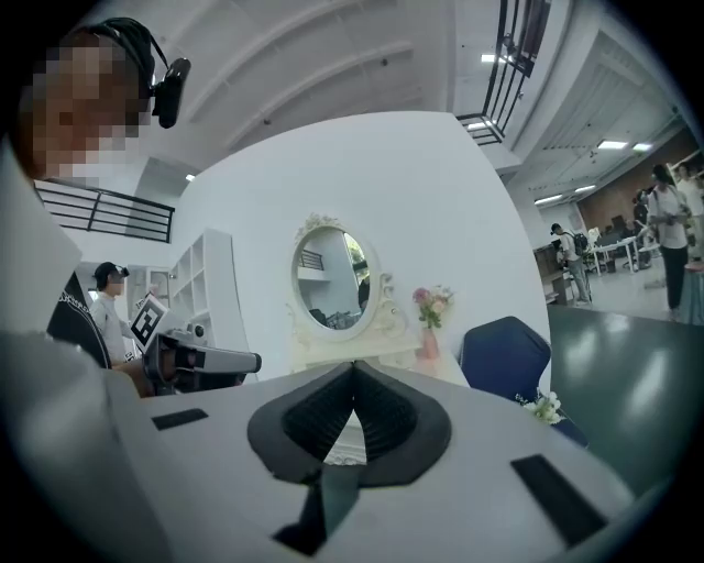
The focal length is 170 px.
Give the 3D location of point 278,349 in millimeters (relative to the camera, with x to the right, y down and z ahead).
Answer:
(-488, 458, 1004)

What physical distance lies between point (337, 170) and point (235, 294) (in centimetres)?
118.7

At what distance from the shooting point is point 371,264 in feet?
2.619

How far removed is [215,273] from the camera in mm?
1048

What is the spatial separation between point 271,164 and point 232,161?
85.5cm

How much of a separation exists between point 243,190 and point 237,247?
1.824 ft

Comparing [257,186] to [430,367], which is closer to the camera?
[430,367]

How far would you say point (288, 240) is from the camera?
1.020 m

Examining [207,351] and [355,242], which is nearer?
[207,351]

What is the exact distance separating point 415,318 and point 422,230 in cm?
42.9

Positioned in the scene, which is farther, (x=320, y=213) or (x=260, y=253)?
(x=260, y=253)

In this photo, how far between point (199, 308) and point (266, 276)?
71.3 centimetres

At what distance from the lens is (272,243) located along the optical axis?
106.9cm

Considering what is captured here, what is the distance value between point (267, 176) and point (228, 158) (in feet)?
3.613

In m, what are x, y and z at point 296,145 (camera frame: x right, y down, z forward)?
(-0.451, -1.086, 1.087)

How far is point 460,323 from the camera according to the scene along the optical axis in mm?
681

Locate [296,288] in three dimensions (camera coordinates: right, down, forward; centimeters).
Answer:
(-33.3, 5.0, 95.8)

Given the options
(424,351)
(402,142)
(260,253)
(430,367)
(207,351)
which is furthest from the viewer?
(260,253)

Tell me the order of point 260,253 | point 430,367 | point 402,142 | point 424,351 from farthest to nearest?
point 260,253 > point 402,142 > point 424,351 > point 430,367

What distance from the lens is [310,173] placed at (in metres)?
1.007

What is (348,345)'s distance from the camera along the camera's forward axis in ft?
2.711

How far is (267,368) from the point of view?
103.6 cm

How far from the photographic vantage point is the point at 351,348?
0.817 metres
